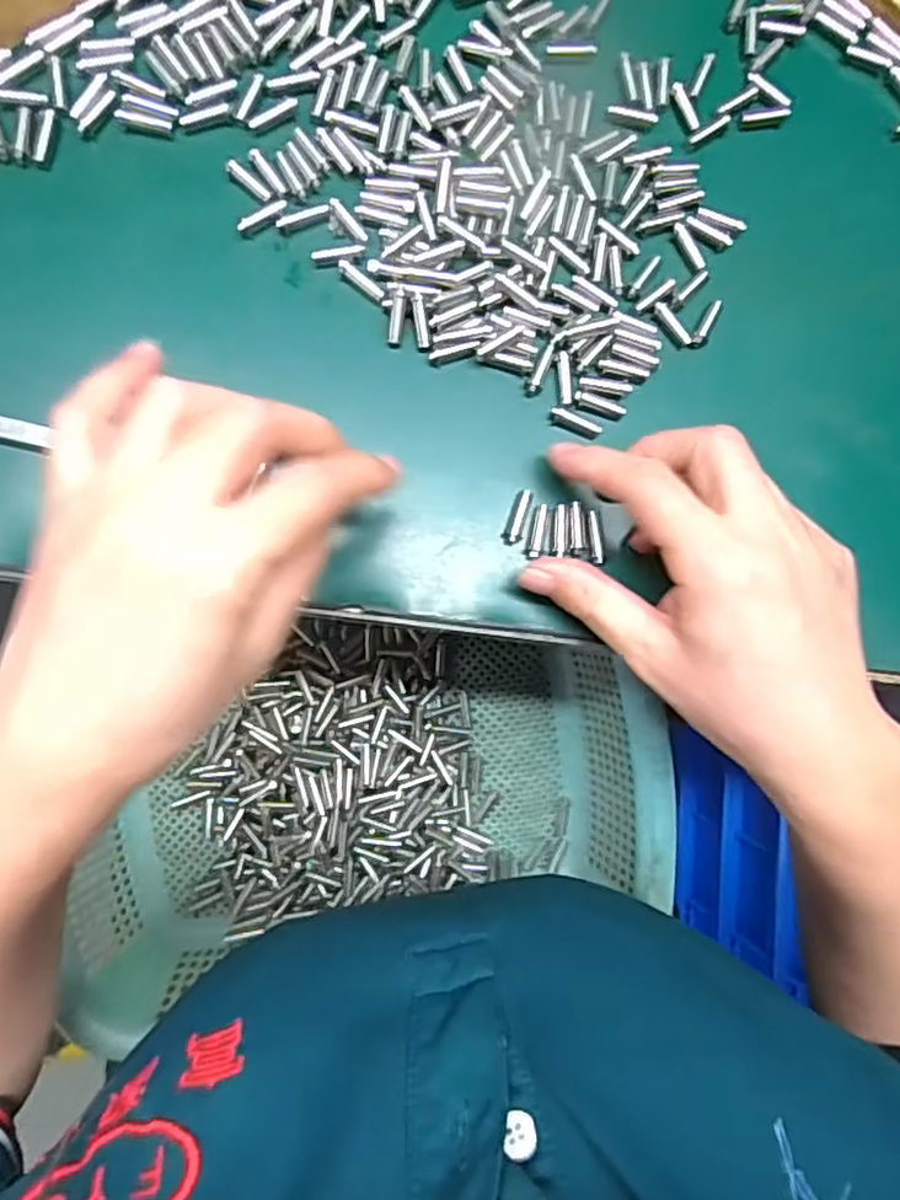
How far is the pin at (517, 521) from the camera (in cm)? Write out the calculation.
Edges: (527, 490), (510, 546)
Physical size ≈ 2.3 cm
Size in pixels = sqrt((527 - 510)^2 + (546 - 490)^2) = 59 px
Focal length ≈ 750 px
Distance from the camera = focal length * physical size / size in pixels = 750 * 2.3 / 59 = 29.2 cm
